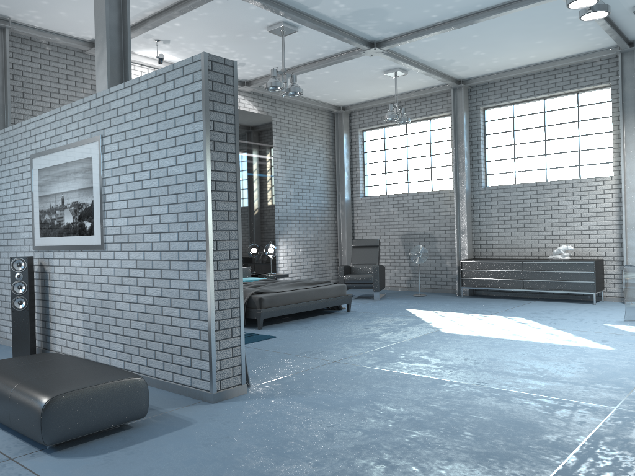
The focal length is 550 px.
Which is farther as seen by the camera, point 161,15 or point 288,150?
point 288,150

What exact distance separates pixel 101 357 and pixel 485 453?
3491mm

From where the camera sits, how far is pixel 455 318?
294 inches

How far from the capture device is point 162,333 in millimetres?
4306

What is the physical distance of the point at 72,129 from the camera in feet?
17.1

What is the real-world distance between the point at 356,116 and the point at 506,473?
1016cm

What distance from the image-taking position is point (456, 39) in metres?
8.04

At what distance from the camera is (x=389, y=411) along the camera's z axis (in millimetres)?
3634

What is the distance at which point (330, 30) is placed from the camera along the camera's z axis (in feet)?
24.0

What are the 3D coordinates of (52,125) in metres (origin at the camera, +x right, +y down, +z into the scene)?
(-2.65, -1.13, 5.50)

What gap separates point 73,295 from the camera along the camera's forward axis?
5271 mm

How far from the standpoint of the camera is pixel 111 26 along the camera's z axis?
16.3ft

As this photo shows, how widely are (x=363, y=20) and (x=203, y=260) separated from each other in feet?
15.4

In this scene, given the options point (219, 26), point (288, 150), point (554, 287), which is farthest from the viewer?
point (288, 150)

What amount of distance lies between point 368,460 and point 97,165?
351 centimetres

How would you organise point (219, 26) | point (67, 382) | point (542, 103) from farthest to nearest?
point (542, 103)
point (219, 26)
point (67, 382)

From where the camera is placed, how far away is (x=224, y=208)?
402 centimetres

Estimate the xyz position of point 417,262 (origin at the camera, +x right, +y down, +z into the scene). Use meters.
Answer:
(1.86, 0.46, 10.26)

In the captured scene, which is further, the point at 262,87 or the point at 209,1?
the point at 262,87

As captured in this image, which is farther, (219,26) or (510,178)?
(510,178)

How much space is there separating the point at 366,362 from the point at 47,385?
2.74 m

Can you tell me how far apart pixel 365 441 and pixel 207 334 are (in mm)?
1425

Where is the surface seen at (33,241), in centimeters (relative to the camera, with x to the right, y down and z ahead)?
(-299, 4, 579)
